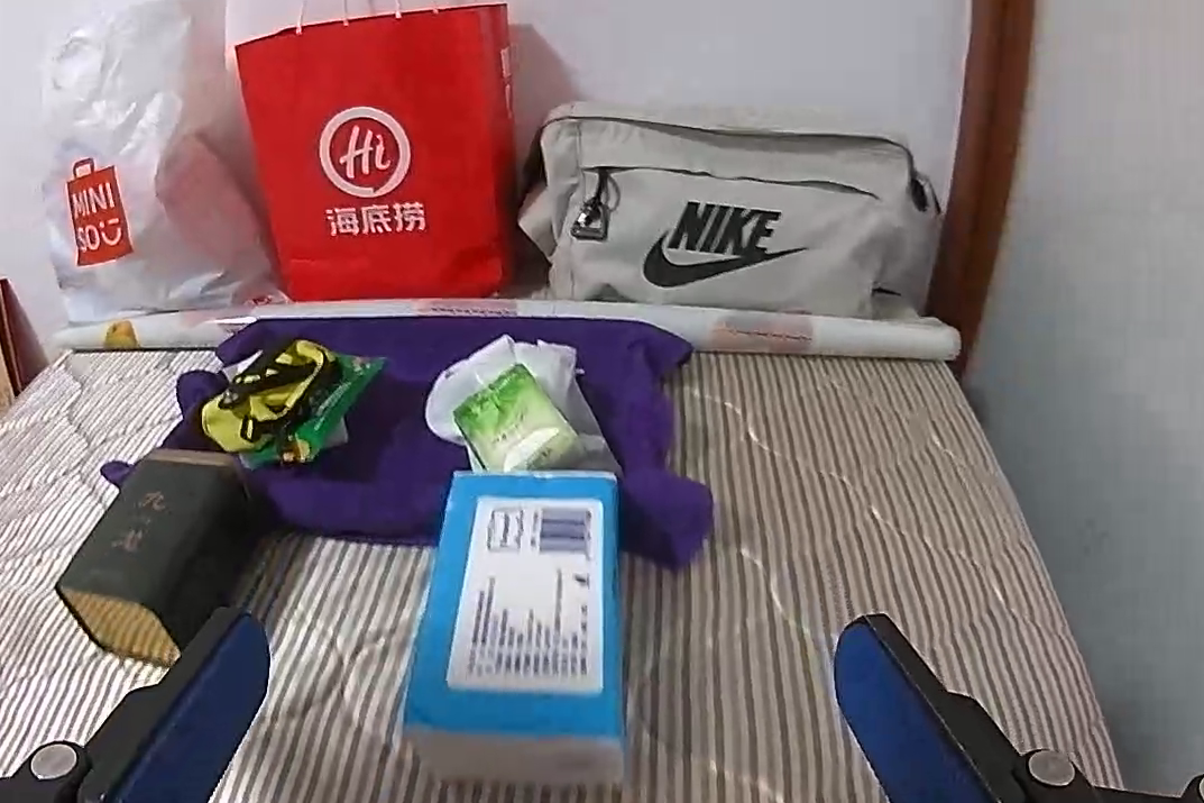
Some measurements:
The width of the blue tissue pack at pixel [523, 623] is nine centimetres.
The estimated distance from the dark green tin at pixel [153, 556] to the purple cloth at pixel [405, 466] is nineteen centimetres.
Along the camera's viewing axis, the green tissue pack at pixel [517, 427] is forty-two centimetres out.
In this photo, of the blue tissue pack at pixel [523, 623] and the yellow pouch, the more distant one is the yellow pouch.
